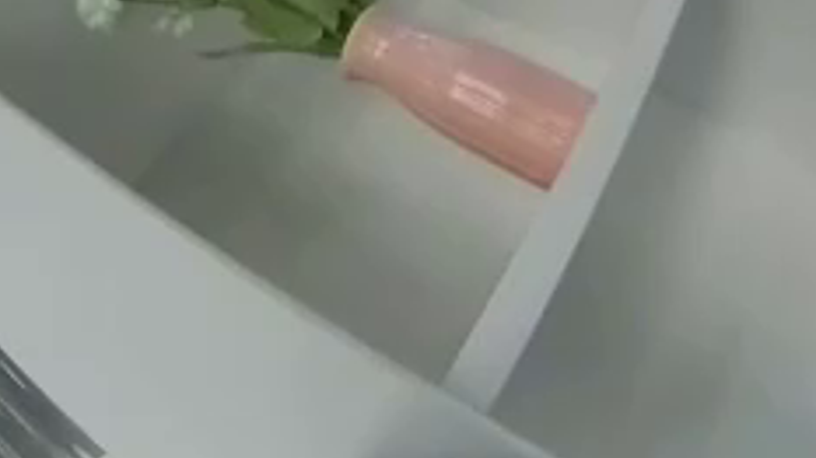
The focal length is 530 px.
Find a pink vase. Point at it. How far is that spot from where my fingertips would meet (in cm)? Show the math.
Where the fingertips would meet: pixel (416, 454), depth ≈ 11.0 cm
Pink vase: pixel (464, 96), depth ≈ 25.4 cm
Ahead = object depth - fingertip depth = 25.4 - 11.0 = 14.4 cm
Right of the fingertips ≈ 3.3 cm
Down from the fingertips ≈ -11.1 cm
Total distance = sqrt(ahead^2 + right^2 + down^2) = sqrt(14.4^2 + 3.3^2 + (-11.1)^2) = 18.5 cm
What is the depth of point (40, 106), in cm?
29.5
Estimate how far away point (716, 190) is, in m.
0.419
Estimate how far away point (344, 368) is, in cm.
13.4
